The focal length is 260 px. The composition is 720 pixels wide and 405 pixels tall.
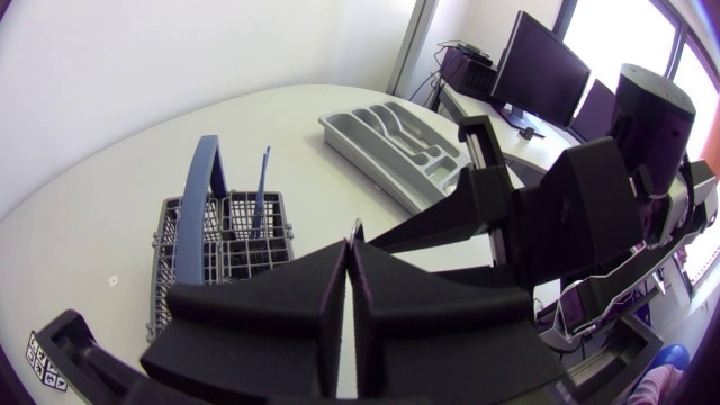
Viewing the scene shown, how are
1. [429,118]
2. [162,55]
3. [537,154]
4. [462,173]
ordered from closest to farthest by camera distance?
1. [462,173]
2. [162,55]
3. [429,118]
4. [537,154]

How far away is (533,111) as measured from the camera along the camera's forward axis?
3.372 ft

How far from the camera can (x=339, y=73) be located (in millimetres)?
968

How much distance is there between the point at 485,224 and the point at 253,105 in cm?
67.6

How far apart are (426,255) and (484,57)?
1147mm

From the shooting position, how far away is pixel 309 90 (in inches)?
30.80

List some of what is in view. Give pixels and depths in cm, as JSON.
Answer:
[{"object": "drawer tray", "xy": [388, 126], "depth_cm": 67.1}]

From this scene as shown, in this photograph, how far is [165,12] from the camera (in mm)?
365

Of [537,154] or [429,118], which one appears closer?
[429,118]

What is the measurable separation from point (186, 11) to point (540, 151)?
4.690ft

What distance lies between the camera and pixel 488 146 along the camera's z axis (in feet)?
0.45

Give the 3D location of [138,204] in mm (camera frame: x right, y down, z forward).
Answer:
(-383, 37, 347)

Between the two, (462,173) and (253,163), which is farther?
(253,163)

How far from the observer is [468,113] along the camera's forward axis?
1.00 metres

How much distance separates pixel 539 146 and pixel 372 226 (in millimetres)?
1088

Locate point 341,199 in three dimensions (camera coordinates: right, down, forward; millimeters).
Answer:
(-15, 30, 473)

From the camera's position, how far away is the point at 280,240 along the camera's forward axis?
0.25 metres

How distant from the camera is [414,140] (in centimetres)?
64.4
